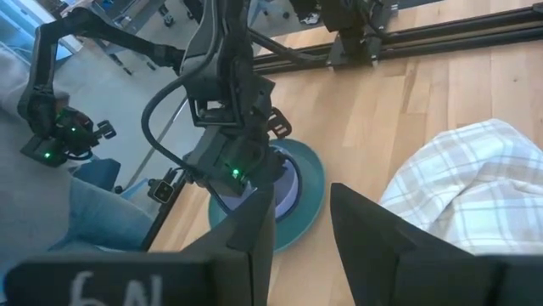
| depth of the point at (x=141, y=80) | 344.3 cm |
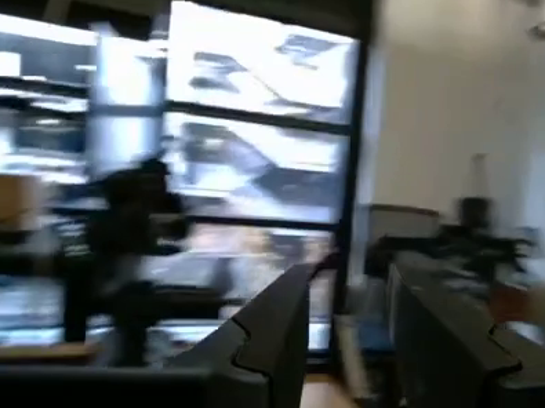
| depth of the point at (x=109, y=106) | 323.1 cm |
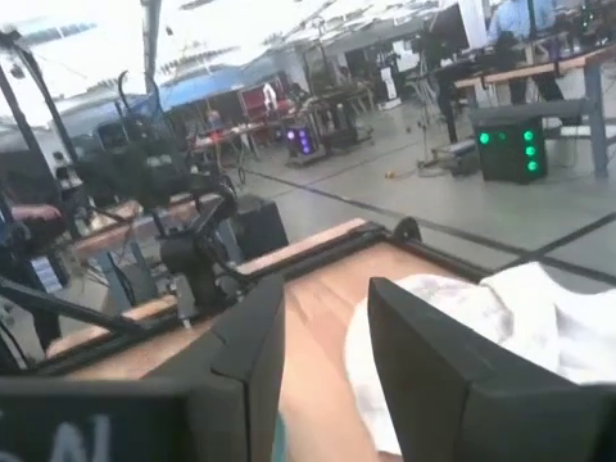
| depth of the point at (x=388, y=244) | 84.6 cm |
